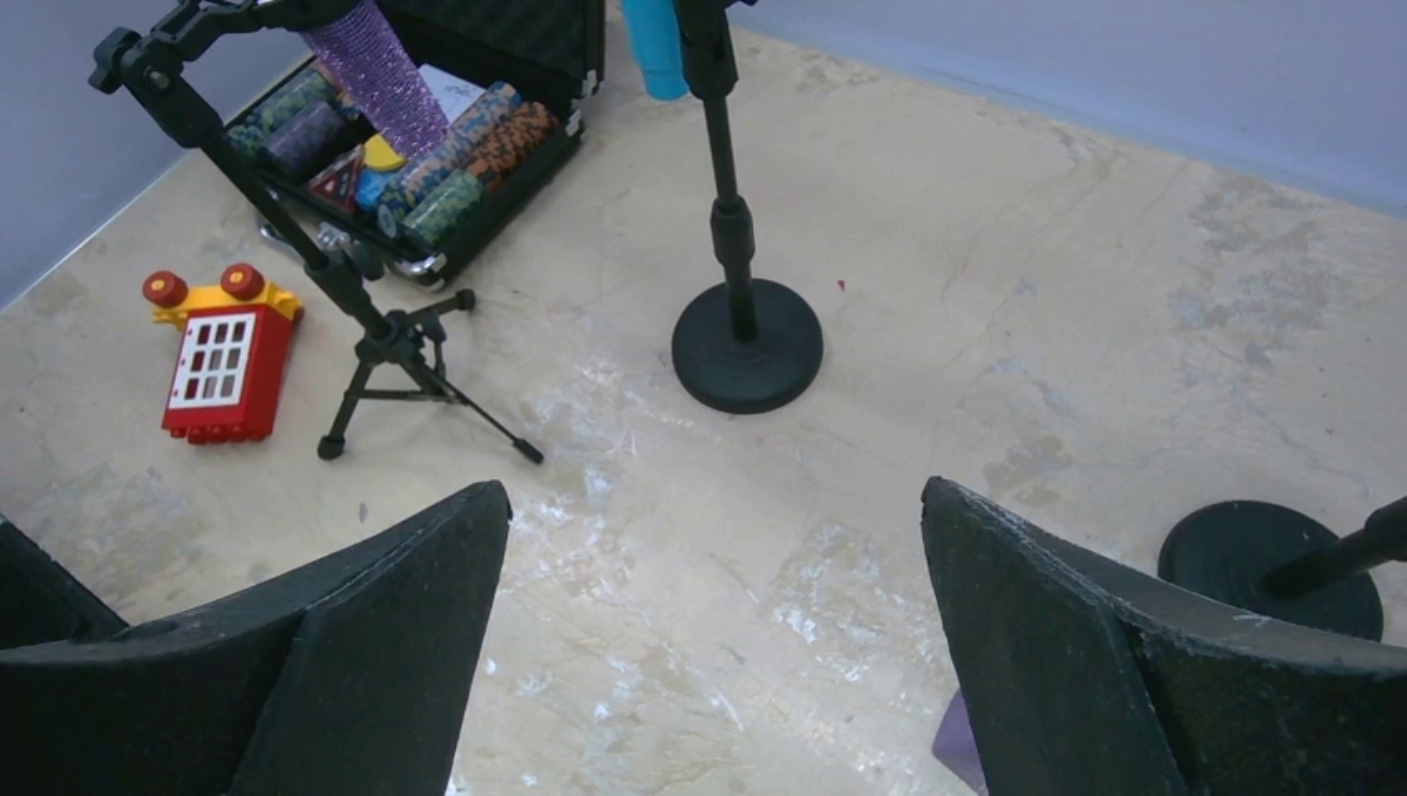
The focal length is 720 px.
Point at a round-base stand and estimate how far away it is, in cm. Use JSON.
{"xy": [745, 377], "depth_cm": 50.3}
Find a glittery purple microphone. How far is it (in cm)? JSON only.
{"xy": [359, 48], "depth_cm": 34.0}
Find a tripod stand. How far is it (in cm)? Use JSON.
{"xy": [138, 58], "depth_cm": 27.7}
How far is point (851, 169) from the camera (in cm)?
60.3
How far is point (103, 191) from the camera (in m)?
0.70
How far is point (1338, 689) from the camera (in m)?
0.05
